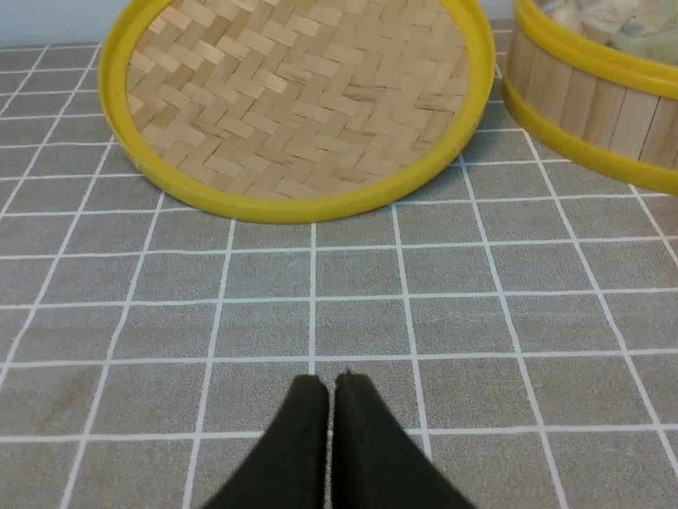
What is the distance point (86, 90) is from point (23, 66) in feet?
0.271

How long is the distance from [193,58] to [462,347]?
28.1 cm

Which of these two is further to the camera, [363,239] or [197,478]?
[363,239]

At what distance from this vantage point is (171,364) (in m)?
0.294

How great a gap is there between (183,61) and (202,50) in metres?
0.016

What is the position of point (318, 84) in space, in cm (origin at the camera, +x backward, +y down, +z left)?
(-43.8, -11.6, 1.4)

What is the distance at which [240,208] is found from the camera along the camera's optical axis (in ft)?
1.217

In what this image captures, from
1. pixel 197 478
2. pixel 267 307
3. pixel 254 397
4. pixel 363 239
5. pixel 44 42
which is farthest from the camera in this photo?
pixel 44 42

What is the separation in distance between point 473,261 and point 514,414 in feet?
0.315

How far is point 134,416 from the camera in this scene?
27.3 centimetres

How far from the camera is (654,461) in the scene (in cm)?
25.7

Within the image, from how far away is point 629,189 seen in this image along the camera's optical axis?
39.1 centimetres

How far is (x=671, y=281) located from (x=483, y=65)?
180mm

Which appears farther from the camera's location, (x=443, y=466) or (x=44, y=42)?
(x=44, y=42)

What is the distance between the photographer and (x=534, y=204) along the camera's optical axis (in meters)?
0.381

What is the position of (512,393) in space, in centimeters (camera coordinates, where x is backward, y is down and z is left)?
(-28.1, 6.1, -7.6)

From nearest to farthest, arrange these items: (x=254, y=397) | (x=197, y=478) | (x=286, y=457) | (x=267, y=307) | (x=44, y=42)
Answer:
(x=286, y=457) < (x=197, y=478) < (x=254, y=397) < (x=267, y=307) < (x=44, y=42)

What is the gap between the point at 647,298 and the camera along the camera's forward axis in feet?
1.059

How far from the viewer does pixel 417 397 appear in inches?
10.97

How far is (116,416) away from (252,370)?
61 millimetres

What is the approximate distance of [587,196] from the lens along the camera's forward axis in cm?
38.6

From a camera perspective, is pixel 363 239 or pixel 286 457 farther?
pixel 363 239

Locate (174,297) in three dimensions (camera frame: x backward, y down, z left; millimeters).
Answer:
(-328, 23, 85)
